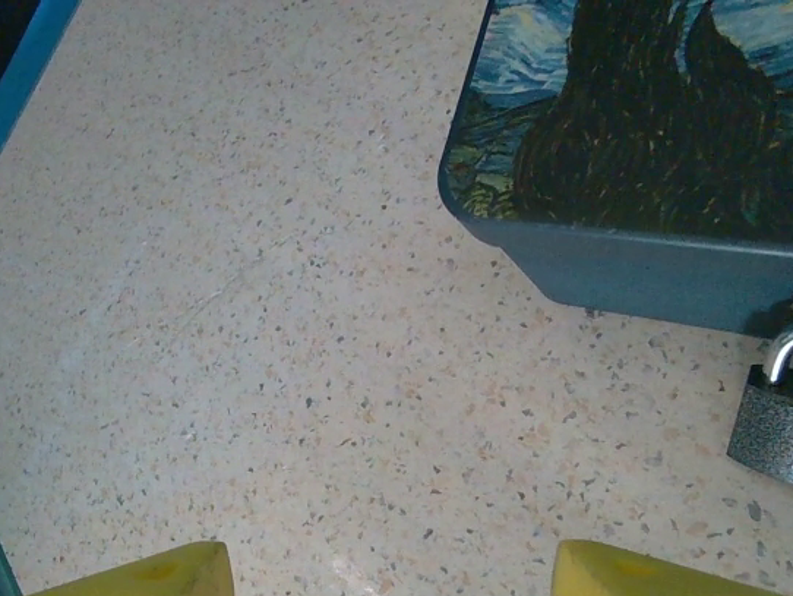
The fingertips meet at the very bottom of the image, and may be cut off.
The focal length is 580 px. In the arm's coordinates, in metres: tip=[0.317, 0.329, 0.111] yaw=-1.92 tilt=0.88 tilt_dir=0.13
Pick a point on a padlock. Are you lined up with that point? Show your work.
Padlock: at (792, 425)
Spot straight below the gripper: (549, 549)
Offset right in the image ≈ 0.065 m
Offset up in the image ≈ 0.028 m
Image right, in the arm's axes = (cos(yaw), sin(yaw)) = (cos(-1.92), sin(-1.92)) = (-0.342, -0.940)
Image up, in the arm's axes = (-sin(yaw), cos(yaw)) = (0.940, -0.342)
Move = offset right · image right + offset up · image up = 0.065 · (-0.342, -0.940) + 0.028 · (0.940, -0.342) = (0.004, -0.071) m
Target = tip + move = (0.317, 0.329) + (0.004, -0.071) = (0.321, 0.258) m
Distance to move = √(0.004² + (-0.071)²) = 0.071 m
Lined up (within 0.02 m)? 0.071 ≥ 0.02, so no
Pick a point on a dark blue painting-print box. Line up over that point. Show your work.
Dark blue painting-print box: at (648, 150)
Spot straight below the gripper: (549, 549)
Offset right in the image ≈ 0.047 m
Offset up in the image ≈ 0.077 m
Image right, in the arm's axes = (cos(yaw), sin(yaw)) = (cos(-1.92), sin(-1.92)) = (-0.342, -0.940)
Image up, in the arm's axes = (-sin(yaw), cos(yaw)) = (0.940, -0.342)
Move = offset right · image right + offset up · image up = 0.047 · (-0.342, -0.940) + 0.077 · (0.940, -0.342) = (0.056, -0.071) m
Target = tip + move = (0.317, 0.329) + (0.056, -0.071) = (0.373, 0.258) m
Distance to move = √(0.056² + (-0.071)²) = 0.090 m
Already lined up (within 0.02 m)? 0.090 ≥ 0.02, so no
